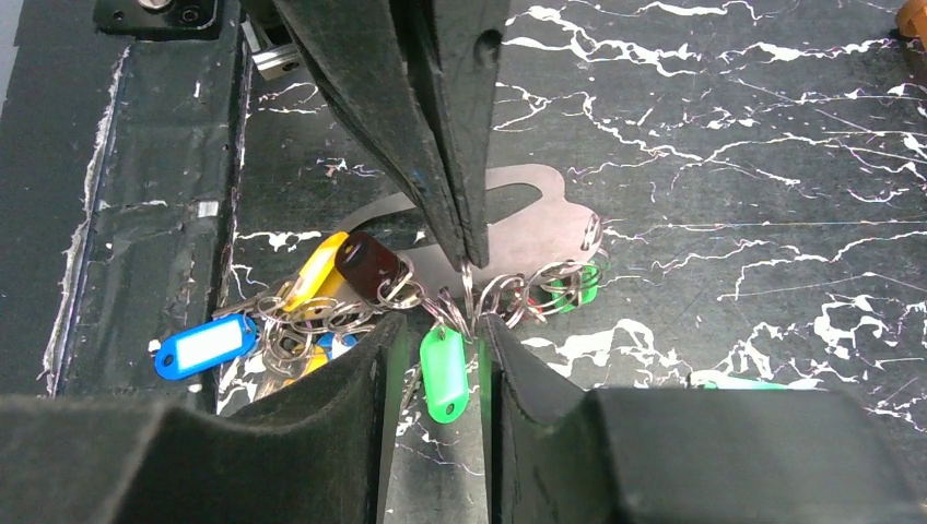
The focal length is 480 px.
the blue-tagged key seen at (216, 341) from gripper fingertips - 133 mm.
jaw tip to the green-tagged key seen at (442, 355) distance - 59 mm.
